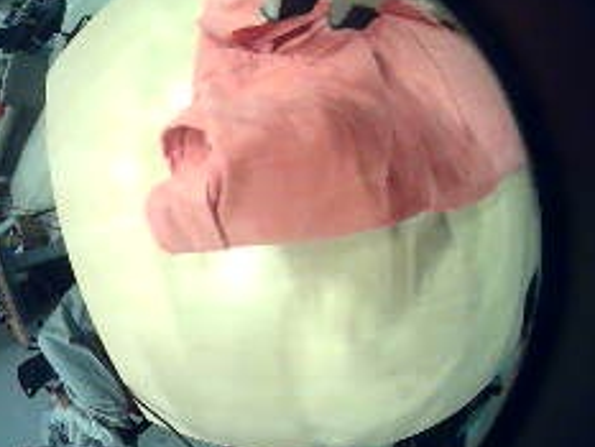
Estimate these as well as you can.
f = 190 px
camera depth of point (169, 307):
145 millimeters.
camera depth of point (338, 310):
146 millimeters.
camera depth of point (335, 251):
140 millimeters.
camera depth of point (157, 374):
158 millimeters.
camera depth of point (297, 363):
152 millimeters.
